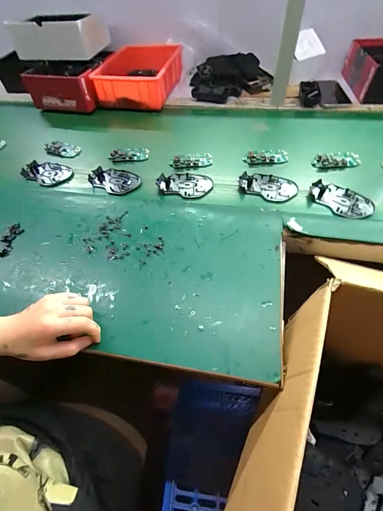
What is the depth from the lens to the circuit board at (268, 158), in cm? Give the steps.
Edges: (242, 158), (288, 157)
Real span across the line of sight ≈ 10.4 cm
Apparent span = √((288 − 242)² + (158 − 157)²) = 46 px
Focal length ≈ 260 px
Depth = focal length × real span / apparent span = 260 × 10.4 / 46 = 58.8 cm
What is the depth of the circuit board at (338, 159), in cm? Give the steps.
Edges: (311, 162), (360, 159)
Real span across the line of sight ≈ 10.7 cm
Apparent span = √((360 − 311)² + (162 − 159)²) = 49 px
Depth = focal length × real span / apparent span = 260 × 10.7 / 49 = 56.8 cm
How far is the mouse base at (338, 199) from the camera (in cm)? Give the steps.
Edges: (309, 188), (373, 214)
Real span across the line of sight ≈ 13.2 cm
Apparent span = √((373 − 309)² + (214 − 188)²) = 69 px
Depth = focal length × real span / apparent span = 260 × 13.2 / 69 = 49.7 cm
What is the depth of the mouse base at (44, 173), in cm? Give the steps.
Edges: (21, 171), (73, 177)
Real span across the line of sight ≈ 12.4 cm
Apparent span = √((73 − 21)² + (177 − 171)²) = 52 px
Depth = focal length × real span / apparent span = 260 × 12.4 / 52 = 62.0 cm
